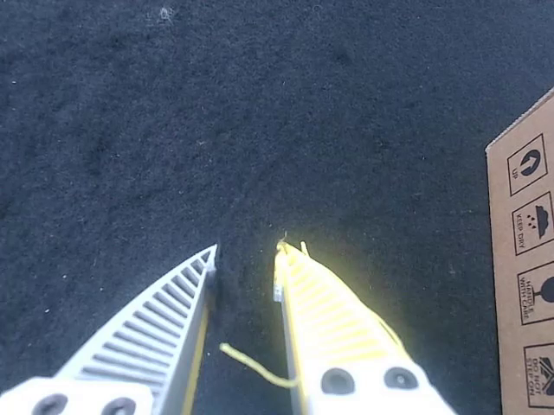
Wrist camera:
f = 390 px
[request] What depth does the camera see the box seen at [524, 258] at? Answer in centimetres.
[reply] 18.0
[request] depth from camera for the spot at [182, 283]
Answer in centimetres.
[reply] 11.6
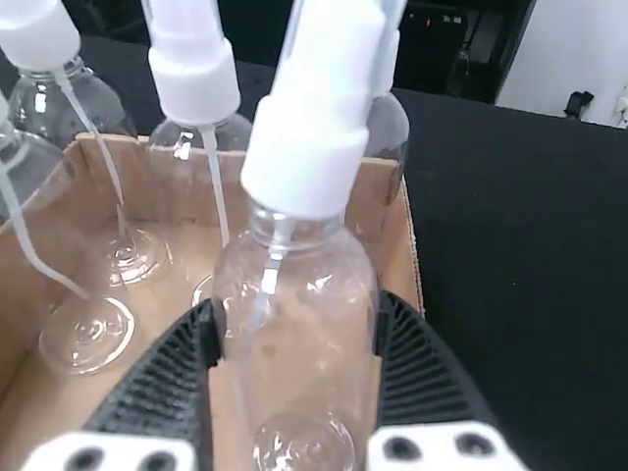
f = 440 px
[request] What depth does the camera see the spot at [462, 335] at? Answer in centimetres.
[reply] 20.3
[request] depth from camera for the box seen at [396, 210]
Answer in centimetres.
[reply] 19.4
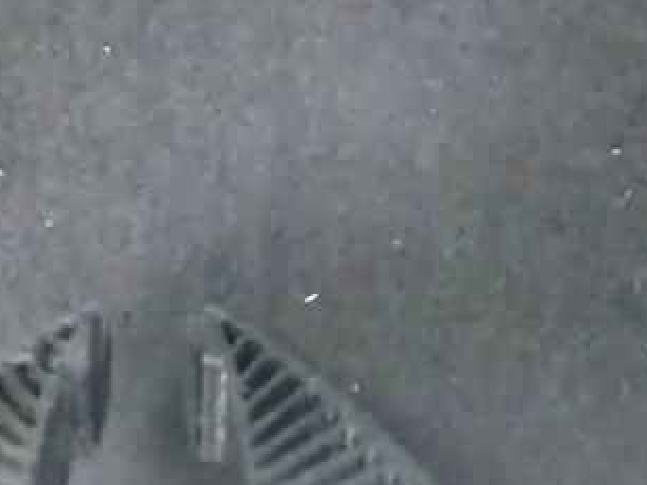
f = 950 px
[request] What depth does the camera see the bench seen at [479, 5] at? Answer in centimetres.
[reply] 14.7
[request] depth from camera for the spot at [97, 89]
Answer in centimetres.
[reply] 13.8
